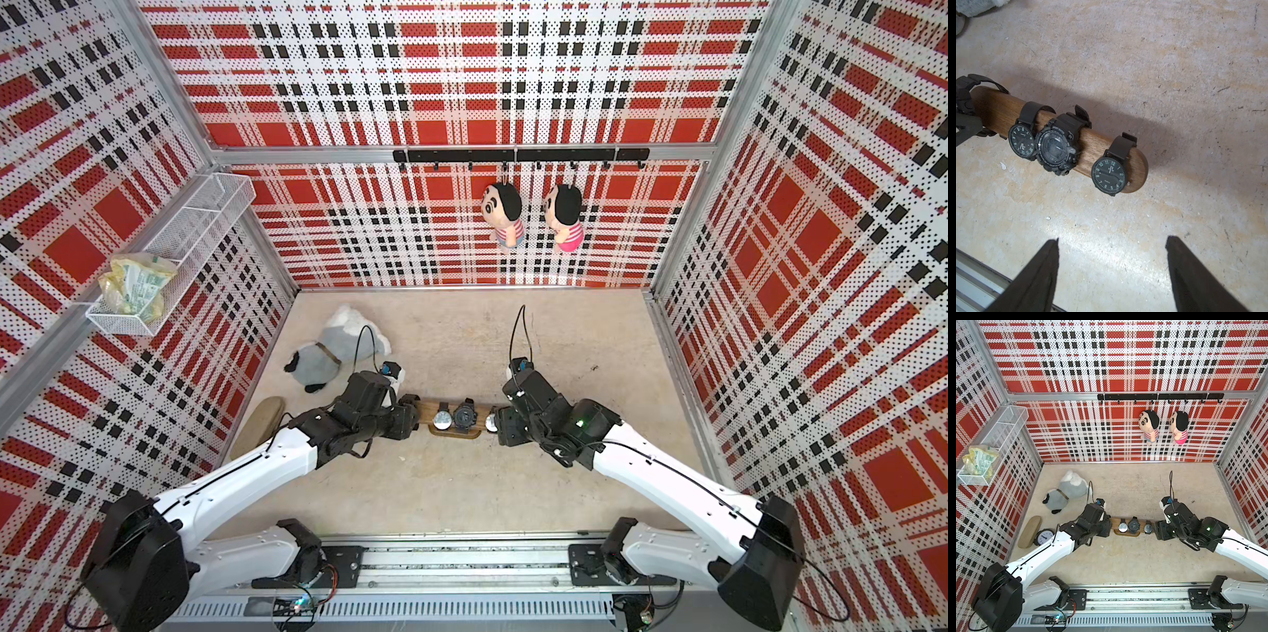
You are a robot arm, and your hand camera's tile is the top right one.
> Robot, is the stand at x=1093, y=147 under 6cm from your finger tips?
No
